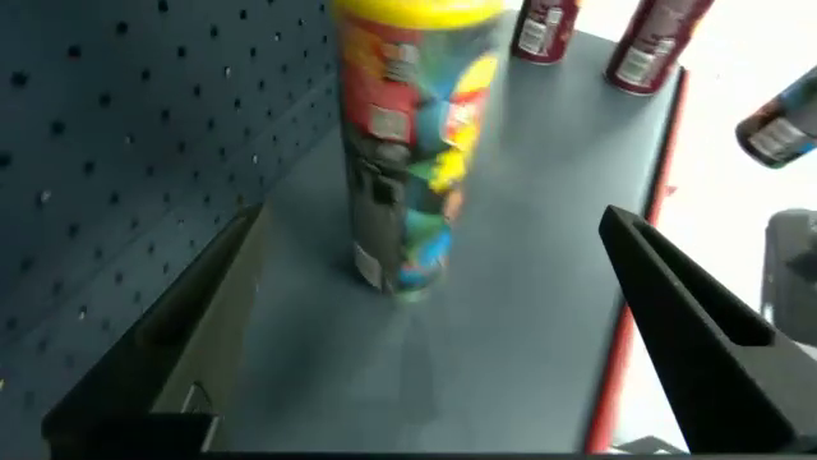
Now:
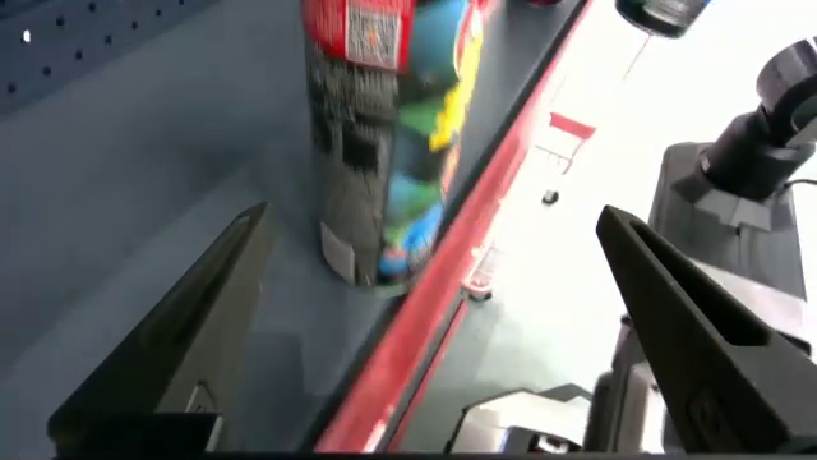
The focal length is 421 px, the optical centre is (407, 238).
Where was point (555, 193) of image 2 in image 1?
hidden
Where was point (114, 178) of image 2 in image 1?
[294, 333]
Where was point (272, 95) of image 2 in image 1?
hidden
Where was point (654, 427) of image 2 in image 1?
out of view
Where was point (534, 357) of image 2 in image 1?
hidden
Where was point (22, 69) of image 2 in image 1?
[203, 227]
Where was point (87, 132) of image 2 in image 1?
[259, 281]
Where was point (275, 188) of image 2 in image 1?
[444, 337]
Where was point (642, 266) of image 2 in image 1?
on the gripper
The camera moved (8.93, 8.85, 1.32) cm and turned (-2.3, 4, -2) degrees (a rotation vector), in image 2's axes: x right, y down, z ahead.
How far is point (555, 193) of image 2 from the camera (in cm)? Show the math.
Same point in image 1: hidden, so can't triangulate
Estimated depth ≈ 160.5 cm
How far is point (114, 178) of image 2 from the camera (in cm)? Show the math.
Same point in image 1: (294, 333)
Lens distortion: small
Corrected for the turn = (294, 333) rotated by (2.3, -4, 2) degrees = (260, 313)
Parallax in x = 260 - 114 = 146 px
Pixels from centre = 260 - 407 = -147 px
Depth = (focal length · move right - pixels from centre · move ahead) / parallax = (421 · 8.93 - (-147) · 1.32) / 146 = (3759.53 - (-194.04)) / 146 = 3953.57 / 146 = 27.1 cm
